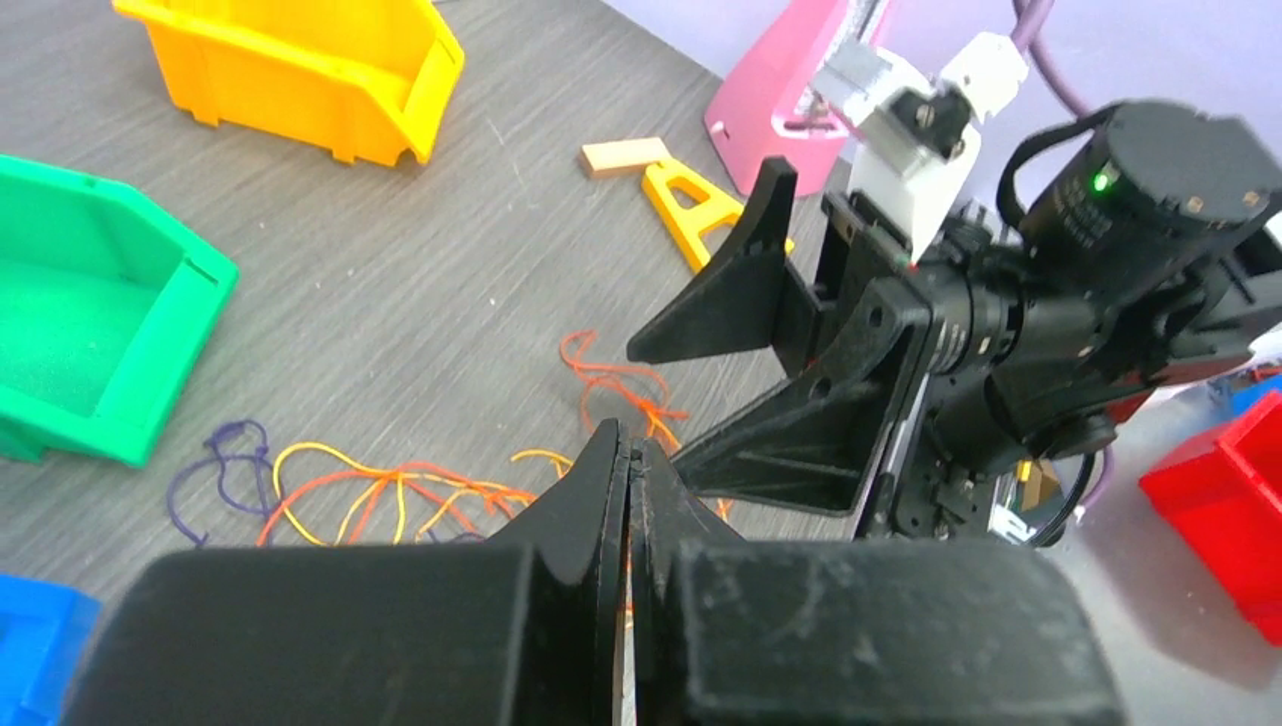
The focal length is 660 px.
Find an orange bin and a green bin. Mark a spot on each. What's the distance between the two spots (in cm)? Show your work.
Orange bin: pixel (327, 71), depth ≈ 39.3 cm
Green bin: pixel (118, 283), depth ≈ 36.6 cm
Gap across the image ≈ 16.9 cm
Depth gap = 39.3 − 36.6 = 2.7 cm
Total distance = √(gap across the image² + depth gap²) = √(16.9² + 2.7²) = 17.1 cm
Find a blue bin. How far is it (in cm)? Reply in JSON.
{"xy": [46, 611], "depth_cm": 24.3}
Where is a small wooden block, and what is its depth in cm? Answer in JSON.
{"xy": [616, 158], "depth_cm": 53.3}
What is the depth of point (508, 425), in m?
0.402
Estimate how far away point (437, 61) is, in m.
0.478
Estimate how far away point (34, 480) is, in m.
0.312
